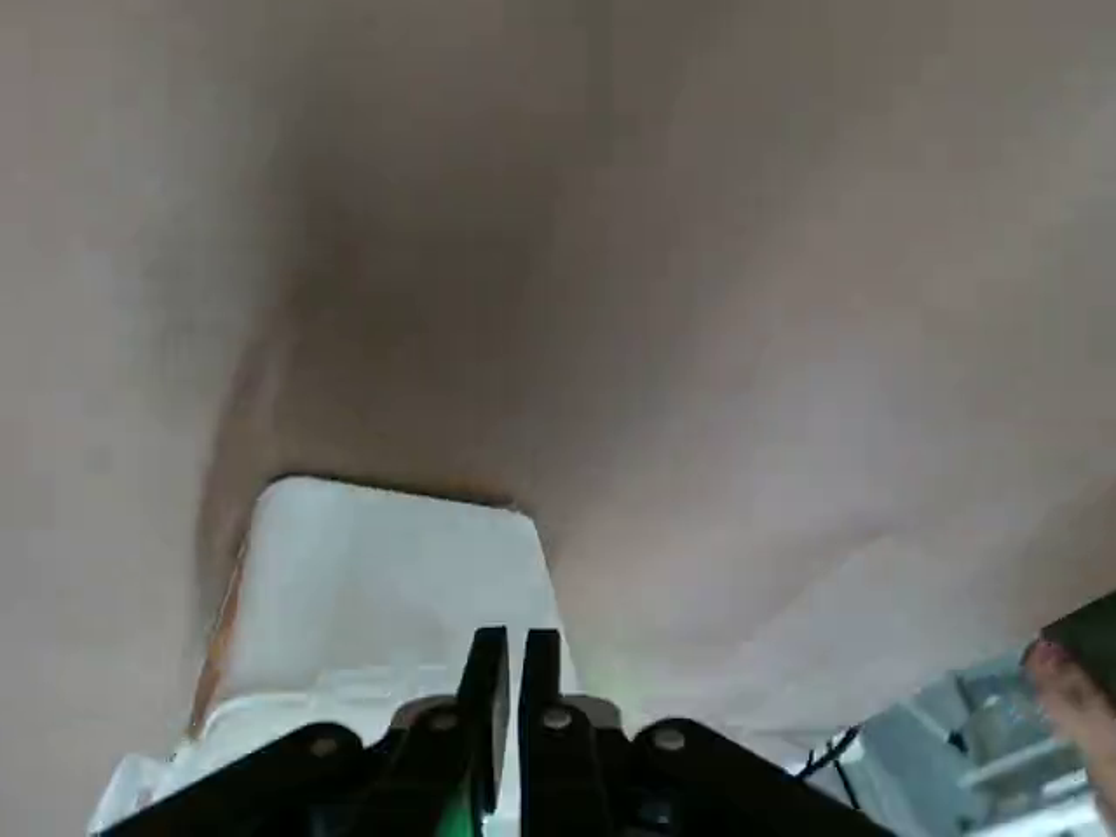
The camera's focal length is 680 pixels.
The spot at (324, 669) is 3.5 in above the table.
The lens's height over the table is 7.6 in.
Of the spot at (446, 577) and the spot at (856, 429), the spot at (856, 429) is lower.
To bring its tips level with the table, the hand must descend 5.1 in.
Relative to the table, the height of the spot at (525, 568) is 1.4 in.
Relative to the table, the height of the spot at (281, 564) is 1.8 in.
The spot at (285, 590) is 2.3 in above the table.
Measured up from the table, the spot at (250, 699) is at 3.9 in.
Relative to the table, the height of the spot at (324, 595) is 2.3 in.
